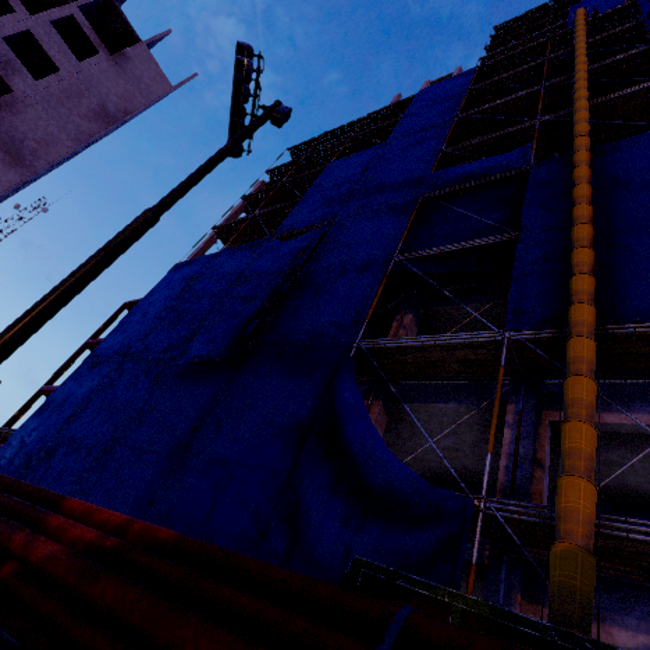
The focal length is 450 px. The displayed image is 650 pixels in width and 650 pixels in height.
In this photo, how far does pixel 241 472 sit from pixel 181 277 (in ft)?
51.8

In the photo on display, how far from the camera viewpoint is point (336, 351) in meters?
12.7

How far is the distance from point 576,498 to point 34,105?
35.4 metres

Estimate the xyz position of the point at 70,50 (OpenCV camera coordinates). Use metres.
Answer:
(-18.35, -19.74, 29.69)

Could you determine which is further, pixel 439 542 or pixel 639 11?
pixel 639 11

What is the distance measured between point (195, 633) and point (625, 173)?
584 inches

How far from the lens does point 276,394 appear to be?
12.6 meters

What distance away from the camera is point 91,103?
3075 cm

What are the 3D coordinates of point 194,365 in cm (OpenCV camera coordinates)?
(-478, 141, 1610)

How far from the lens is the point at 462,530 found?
25.0 ft

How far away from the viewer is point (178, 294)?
22.5 meters

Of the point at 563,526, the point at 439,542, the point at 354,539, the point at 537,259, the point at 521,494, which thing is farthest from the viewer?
the point at 537,259

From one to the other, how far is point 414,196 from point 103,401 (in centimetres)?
1475

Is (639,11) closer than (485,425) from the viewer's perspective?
No

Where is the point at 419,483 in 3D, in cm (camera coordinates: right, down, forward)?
(164, 276, 820)

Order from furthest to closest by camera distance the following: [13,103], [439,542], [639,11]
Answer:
1. [13,103]
2. [639,11]
3. [439,542]

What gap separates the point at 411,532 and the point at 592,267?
6.70 meters

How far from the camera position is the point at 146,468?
12933 millimetres

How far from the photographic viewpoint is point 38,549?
100 inches

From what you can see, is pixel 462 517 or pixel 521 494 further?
pixel 521 494

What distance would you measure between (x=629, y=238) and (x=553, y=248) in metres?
1.59

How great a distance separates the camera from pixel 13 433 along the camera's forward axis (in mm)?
19405

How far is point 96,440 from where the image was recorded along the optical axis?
15474 mm
